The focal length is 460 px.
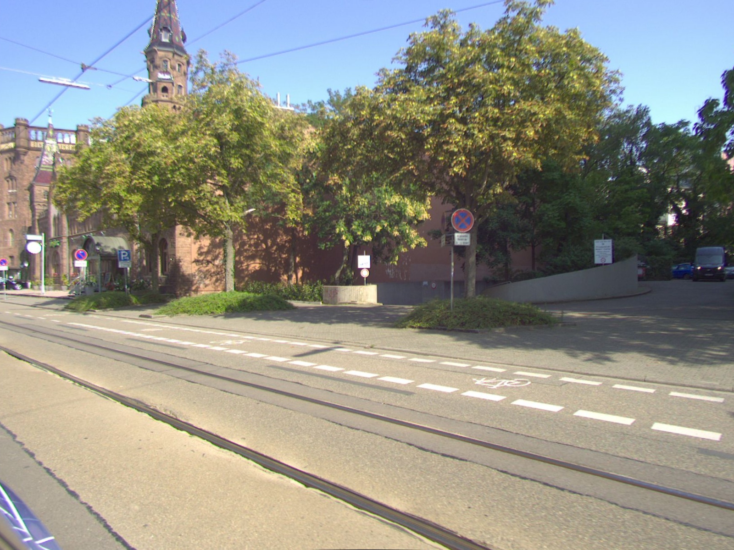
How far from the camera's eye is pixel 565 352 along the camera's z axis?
344 inches

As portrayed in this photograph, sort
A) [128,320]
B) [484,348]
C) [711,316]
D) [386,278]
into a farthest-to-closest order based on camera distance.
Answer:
1. [386,278]
2. [128,320]
3. [711,316]
4. [484,348]

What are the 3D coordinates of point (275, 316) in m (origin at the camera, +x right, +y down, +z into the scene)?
(-3.73, 1.63, 18.74)

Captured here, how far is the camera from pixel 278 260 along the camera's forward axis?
32.8 meters

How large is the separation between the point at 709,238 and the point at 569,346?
61.2 meters

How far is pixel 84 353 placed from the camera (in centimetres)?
945

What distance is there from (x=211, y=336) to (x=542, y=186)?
19.5 meters

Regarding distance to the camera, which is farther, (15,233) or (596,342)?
(15,233)

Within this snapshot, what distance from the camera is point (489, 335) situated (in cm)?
1103

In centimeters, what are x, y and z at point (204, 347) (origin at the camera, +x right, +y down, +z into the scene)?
(-363, 156, 1025)

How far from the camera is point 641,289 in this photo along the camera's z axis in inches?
1021

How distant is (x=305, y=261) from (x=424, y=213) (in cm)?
1257

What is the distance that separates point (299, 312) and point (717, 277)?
1278 inches

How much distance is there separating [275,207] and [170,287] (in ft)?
30.9

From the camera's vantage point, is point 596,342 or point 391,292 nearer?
point 596,342

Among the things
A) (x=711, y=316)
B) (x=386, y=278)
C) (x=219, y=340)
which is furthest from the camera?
(x=386, y=278)

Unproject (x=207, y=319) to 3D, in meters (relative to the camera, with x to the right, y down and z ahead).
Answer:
(-6.28, 1.71, 18.02)

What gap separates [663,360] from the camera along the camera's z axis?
771 centimetres

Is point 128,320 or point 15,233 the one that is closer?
point 128,320

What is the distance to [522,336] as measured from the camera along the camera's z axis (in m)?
10.8

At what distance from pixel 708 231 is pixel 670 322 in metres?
53.6

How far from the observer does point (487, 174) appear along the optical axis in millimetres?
12345

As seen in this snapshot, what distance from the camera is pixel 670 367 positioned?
7.30m
